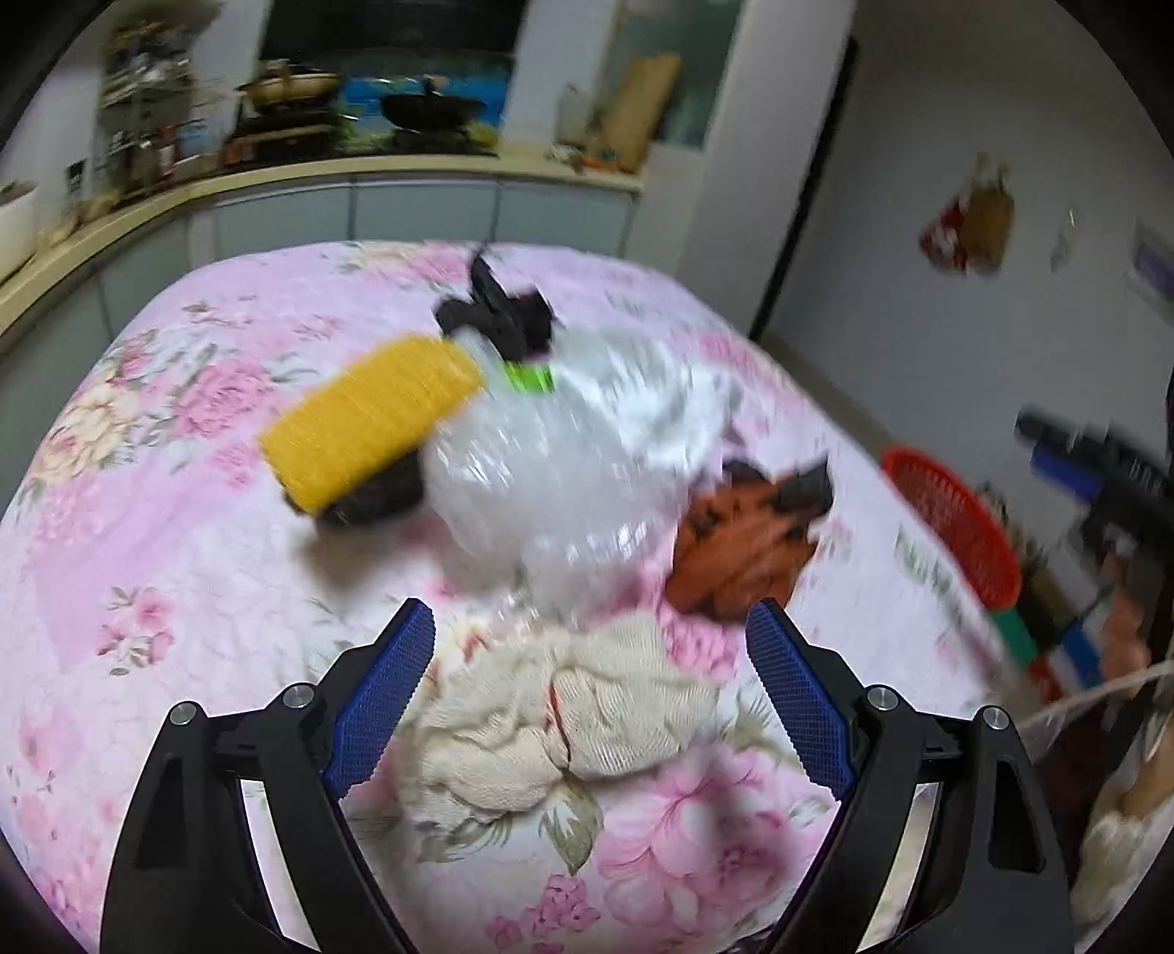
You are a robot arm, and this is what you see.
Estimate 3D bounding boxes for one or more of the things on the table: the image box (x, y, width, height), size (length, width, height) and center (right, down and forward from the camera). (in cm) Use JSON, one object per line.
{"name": "white knit glove", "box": [397, 613, 321, 217], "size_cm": [9.0, 4.5, 3.7], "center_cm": [-1.3, 7.2, 11.6]}
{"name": "clear plastic bag", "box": [422, 335, 265, 289], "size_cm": [9.9, 6.2, 5.6], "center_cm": [-2.0, 1.0, 16.7]}

